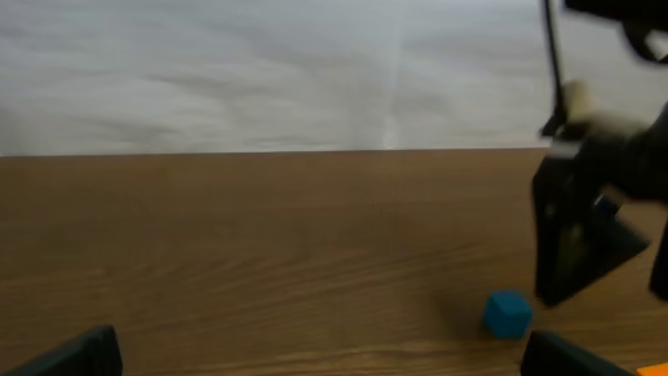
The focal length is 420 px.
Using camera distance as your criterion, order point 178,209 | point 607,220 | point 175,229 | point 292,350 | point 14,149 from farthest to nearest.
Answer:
point 14,149, point 178,209, point 175,229, point 292,350, point 607,220

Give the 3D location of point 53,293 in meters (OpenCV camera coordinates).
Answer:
(-0.237, 0.090, 0.340)

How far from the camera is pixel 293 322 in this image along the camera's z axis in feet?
1.114

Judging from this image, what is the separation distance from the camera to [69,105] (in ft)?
1.788

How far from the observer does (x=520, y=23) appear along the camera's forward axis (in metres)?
0.636

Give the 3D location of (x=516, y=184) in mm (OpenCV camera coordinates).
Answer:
(263, -5, 617)

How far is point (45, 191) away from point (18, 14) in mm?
212

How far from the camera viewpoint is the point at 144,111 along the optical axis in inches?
22.57

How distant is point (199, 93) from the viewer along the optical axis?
58.0cm

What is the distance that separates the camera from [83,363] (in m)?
0.082

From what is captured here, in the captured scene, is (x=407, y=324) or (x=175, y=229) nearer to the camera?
(x=407, y=324)

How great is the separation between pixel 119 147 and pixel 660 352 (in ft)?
2.139

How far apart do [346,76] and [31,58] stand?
411mm

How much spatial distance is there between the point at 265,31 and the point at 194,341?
411 mm

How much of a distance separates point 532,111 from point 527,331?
472 mm

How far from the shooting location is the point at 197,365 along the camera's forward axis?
29.3 centimetres

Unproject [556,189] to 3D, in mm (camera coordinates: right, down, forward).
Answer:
(129, 1, 248)

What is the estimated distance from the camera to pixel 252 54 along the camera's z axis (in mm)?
572

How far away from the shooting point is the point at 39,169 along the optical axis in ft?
1.740

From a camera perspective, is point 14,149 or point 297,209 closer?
point 297,209

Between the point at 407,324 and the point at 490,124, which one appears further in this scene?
the point at 490,124

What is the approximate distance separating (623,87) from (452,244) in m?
0.511

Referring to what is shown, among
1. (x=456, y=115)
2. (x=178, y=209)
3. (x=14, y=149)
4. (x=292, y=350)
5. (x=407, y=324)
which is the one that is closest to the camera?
(x=292, y=350)
